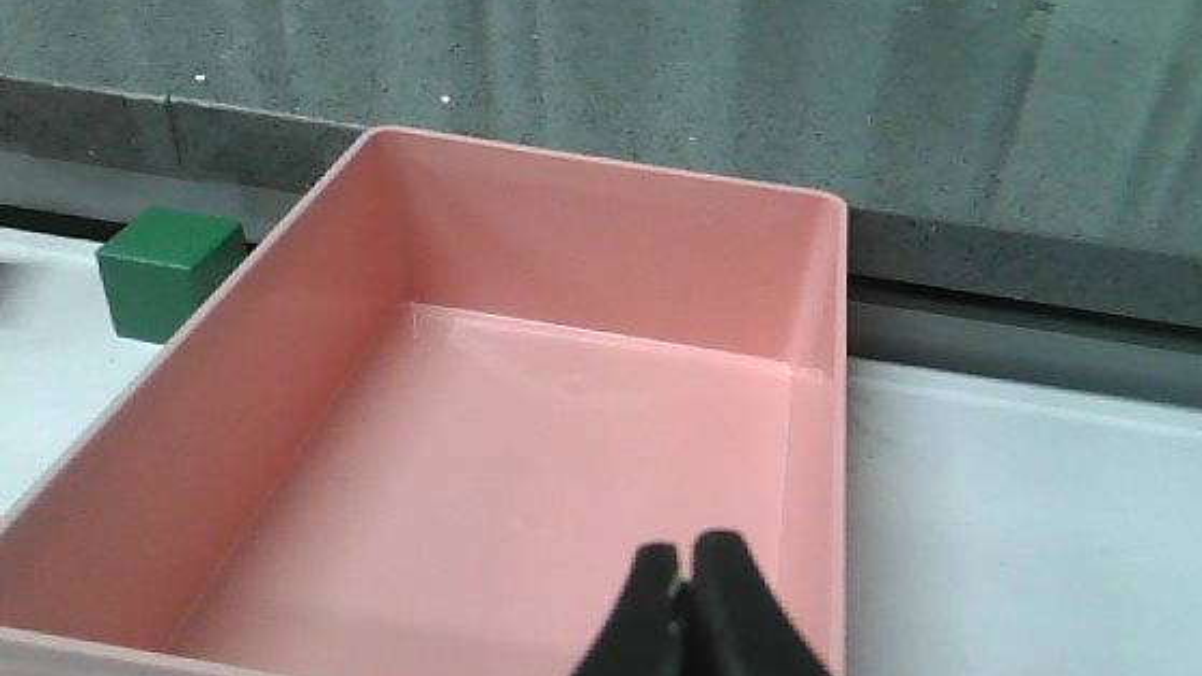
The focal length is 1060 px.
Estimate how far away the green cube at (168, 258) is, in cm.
51.5
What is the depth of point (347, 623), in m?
0.40
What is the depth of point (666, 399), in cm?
53.7
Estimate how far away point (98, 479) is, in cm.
33.5
